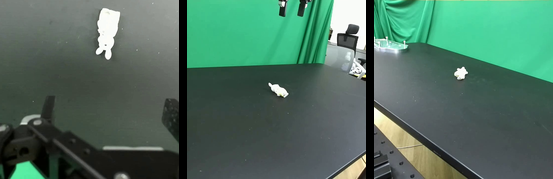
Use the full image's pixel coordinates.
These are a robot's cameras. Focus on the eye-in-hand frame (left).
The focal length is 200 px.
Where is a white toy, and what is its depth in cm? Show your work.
Location: (108, 27)
Opposite edges: (100, 53), (111, 9)
Size in pixels = sqrt((111 - 100)^2 + (53 - 9)^2) = 45 px
Actual size ≈ 9.1 cm
Depth = focal length * actual size / size in pixels = 200 * 9.1 / 45 = 40.4 cm
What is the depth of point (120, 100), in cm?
49.1
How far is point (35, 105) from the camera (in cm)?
52.7
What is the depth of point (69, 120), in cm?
53.6
